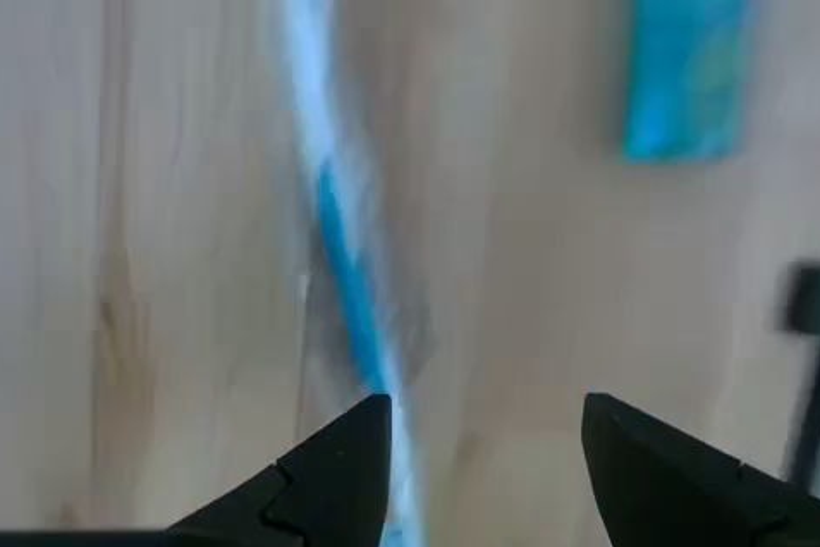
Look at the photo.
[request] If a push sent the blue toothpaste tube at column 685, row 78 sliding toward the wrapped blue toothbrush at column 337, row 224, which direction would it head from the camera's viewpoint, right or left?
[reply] left
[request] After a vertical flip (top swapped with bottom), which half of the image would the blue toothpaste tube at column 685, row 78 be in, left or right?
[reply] right
